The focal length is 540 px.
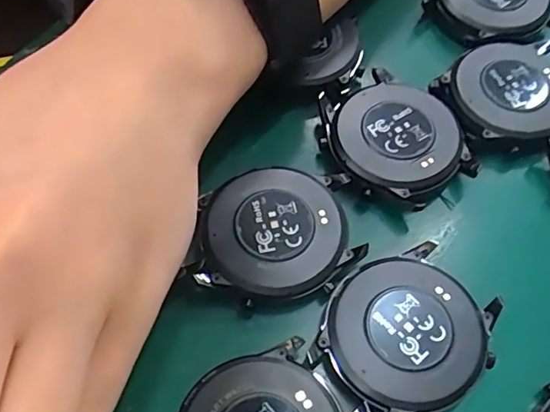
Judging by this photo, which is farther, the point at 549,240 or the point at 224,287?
the point at 549,240

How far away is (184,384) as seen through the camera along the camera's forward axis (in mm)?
152

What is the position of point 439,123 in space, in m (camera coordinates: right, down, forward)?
(0.057, -0.028, 0.190)

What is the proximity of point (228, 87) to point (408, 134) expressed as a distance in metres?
0.063

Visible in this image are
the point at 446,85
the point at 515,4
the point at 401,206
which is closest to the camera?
the point at 401,206

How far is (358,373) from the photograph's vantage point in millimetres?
145

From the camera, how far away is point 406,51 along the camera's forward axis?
8.89 inches

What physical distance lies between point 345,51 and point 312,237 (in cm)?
7.9

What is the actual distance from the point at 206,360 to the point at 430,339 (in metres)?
0.065

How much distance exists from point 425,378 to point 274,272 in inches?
2.01

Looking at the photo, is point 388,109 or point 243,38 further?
point 388,109

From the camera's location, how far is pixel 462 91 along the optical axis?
0.201 metres

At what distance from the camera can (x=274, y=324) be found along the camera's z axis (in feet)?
0.538

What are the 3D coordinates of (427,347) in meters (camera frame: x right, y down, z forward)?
(0.042, 0.039, 0.148)

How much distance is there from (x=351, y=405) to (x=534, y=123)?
119 millimetres

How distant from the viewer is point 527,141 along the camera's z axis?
192 mm

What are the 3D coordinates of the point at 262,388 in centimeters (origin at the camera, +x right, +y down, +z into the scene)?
(-0.3, 4.9, 14.1)

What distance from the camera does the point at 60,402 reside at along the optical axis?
109mm

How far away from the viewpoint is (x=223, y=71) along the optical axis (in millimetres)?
161

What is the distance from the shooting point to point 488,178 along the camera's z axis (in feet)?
0.641

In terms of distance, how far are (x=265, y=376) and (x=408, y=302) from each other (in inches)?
1.82

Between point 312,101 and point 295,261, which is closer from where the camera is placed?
point 295,261

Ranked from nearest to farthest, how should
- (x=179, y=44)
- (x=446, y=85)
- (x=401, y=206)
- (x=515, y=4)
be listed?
(x=179, y=44)
(x=401, y=206)
(x=446, y=85)
(x=515, y=4)
